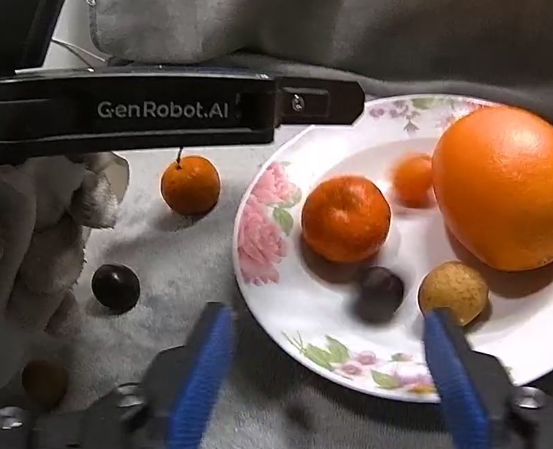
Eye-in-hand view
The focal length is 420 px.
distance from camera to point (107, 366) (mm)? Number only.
193

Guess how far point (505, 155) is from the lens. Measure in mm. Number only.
140

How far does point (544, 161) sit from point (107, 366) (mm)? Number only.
215

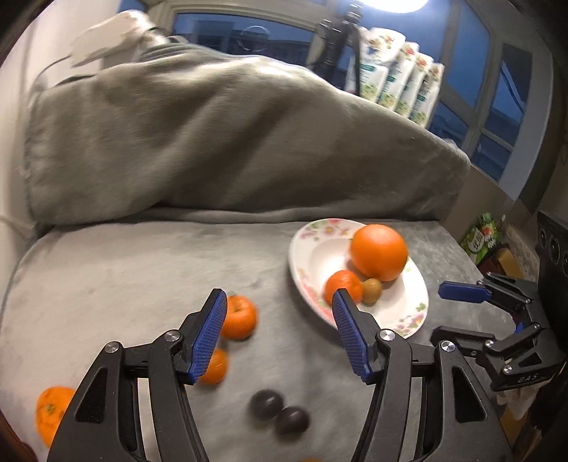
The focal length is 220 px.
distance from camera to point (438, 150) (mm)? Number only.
305

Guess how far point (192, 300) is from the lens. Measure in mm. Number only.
186

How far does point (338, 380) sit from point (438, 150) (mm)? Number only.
407

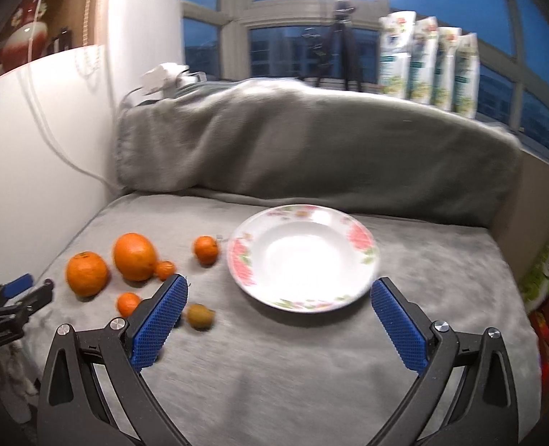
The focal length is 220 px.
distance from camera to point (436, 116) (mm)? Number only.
235

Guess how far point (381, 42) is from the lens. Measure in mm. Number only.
350

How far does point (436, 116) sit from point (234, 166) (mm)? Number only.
344

